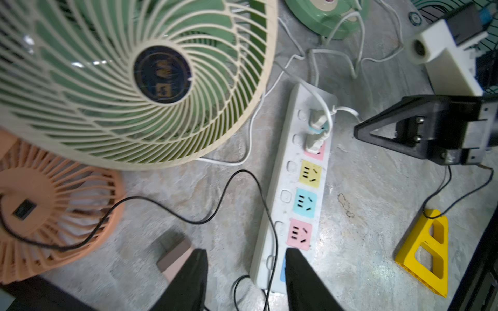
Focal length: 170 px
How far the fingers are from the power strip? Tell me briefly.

My estimate: 170 mm.

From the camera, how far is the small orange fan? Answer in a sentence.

It's roughly 166 mm from the lens.

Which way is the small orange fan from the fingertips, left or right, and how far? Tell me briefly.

181 mm to the left.

